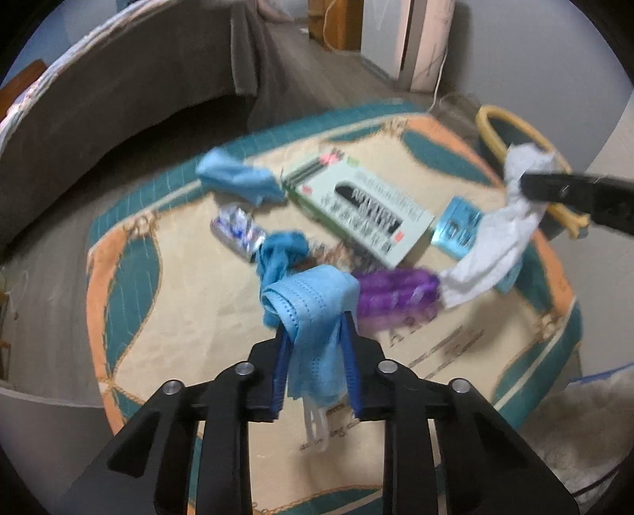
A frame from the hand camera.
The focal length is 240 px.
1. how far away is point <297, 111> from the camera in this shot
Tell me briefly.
Maybe 685 mm.
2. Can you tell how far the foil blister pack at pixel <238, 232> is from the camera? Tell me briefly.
Close to 196 mm.
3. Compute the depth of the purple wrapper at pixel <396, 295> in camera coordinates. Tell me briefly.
154 mm, roughly.
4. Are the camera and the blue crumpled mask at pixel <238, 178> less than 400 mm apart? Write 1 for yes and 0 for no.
1
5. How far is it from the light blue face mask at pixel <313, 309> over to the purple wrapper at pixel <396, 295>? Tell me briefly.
Roughly 69 mm in a straight line.
